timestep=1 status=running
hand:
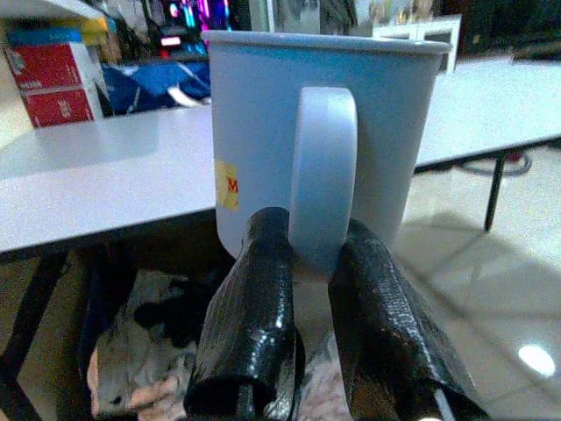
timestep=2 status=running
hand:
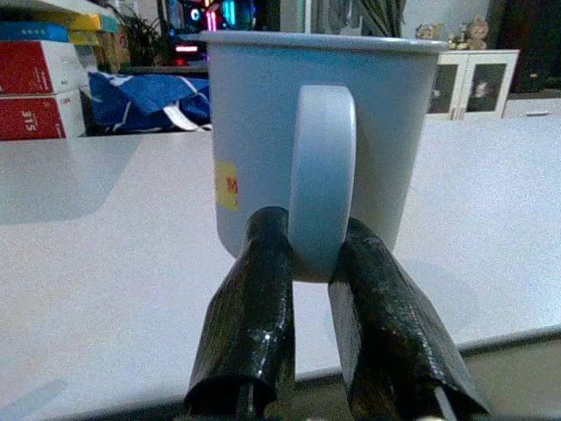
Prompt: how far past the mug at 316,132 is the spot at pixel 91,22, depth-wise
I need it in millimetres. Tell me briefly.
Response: 712 mm.

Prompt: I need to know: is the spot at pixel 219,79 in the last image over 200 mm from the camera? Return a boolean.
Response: false

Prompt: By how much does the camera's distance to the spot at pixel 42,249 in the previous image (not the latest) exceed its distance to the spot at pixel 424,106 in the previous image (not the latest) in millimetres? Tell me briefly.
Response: 246 mm.

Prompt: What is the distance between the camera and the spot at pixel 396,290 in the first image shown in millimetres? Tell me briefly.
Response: Around 64 mm.

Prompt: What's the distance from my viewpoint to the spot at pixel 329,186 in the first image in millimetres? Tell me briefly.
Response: About 77 mm from the camera.

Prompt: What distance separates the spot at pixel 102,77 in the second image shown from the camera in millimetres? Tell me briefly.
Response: Approximately 793 mm.

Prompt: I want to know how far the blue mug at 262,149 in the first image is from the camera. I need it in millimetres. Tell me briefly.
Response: That's 109 mm.

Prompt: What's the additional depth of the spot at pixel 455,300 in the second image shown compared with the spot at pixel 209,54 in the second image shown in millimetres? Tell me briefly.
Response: by 145 mm

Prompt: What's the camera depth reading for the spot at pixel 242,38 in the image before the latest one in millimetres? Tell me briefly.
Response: Roughly 102 mm from the viewpoint.

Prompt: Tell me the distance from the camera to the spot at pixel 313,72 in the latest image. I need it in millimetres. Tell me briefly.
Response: 98 mm from the camera.

